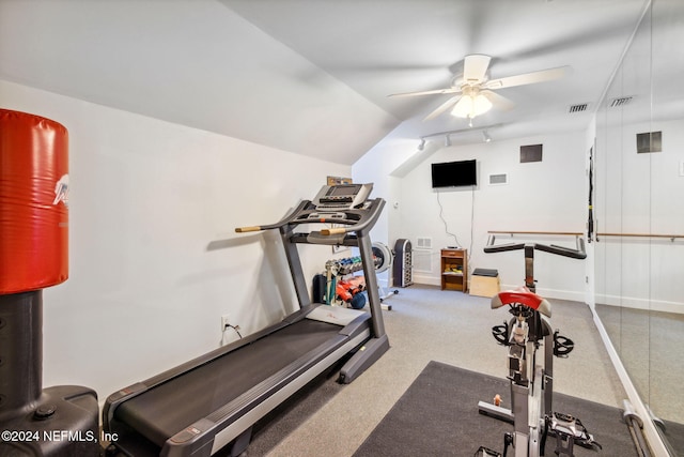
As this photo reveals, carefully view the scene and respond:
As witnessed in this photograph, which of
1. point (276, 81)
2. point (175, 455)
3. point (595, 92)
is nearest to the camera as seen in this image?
point (175, 455)

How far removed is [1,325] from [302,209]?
2.29 metres

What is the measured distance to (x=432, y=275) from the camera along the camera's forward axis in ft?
18.9

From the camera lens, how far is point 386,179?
5605mm

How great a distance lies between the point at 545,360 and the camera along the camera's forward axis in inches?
67.5

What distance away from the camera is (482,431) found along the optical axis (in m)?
1.89

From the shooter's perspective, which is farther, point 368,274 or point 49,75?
point 368,274

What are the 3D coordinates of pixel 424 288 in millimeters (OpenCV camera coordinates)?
(1479, 1068, 5500)

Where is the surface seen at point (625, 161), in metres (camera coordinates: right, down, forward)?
(2.12, -0.50, 2.30)

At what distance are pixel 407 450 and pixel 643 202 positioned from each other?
2.05 metres

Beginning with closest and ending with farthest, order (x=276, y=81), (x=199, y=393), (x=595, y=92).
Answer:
(x=199, y=393) < (x=276, y=81) < (x=595, y=92)

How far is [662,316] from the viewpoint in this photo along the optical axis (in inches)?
63.2

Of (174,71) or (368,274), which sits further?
(368,274)

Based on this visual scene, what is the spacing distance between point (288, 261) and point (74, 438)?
2130 mm

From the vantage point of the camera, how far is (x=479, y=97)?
263 cm

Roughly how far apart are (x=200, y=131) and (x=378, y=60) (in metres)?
1.54

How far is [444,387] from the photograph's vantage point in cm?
238

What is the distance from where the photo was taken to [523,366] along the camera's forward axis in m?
1.34

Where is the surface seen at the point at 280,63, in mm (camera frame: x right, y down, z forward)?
(-469, -1255, 2350)

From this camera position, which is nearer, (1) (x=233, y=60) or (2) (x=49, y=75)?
(2) (x=49, y=75)

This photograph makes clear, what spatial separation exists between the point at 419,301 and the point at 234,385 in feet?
11.0

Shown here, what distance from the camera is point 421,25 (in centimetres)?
202

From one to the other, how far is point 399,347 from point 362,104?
2569 millimetres
